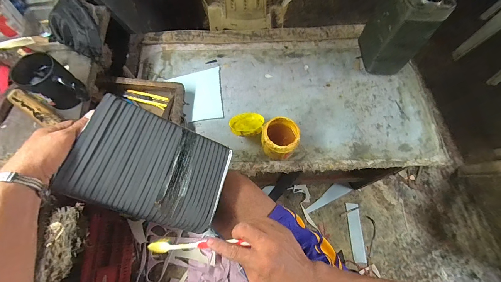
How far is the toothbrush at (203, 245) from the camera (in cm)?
35.5
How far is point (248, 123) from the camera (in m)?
0.609
